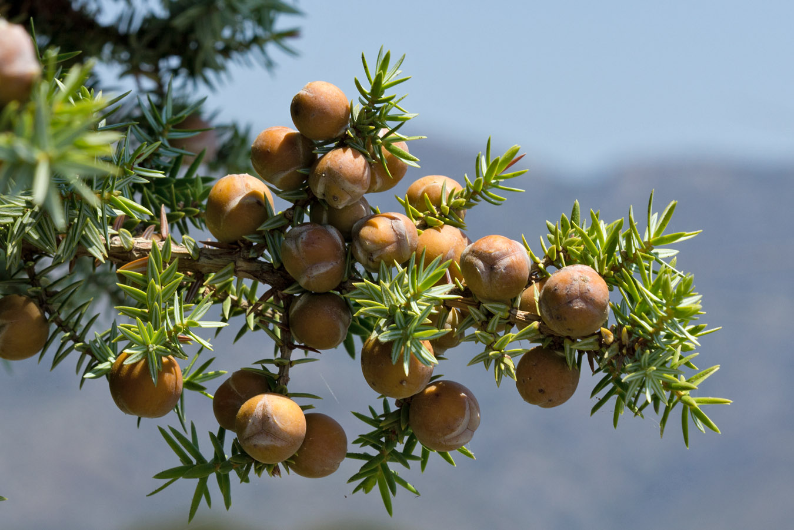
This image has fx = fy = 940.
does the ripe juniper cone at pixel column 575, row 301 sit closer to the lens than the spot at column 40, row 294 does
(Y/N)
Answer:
Y.
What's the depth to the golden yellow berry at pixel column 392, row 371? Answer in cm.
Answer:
16.5 centimeters.
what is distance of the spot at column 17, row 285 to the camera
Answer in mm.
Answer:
189 millimeters.
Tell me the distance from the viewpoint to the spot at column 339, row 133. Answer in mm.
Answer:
173 millimeters.
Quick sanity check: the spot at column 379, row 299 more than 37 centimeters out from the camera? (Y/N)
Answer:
N.
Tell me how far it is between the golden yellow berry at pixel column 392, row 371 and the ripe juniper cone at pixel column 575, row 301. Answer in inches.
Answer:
1.3 inches.
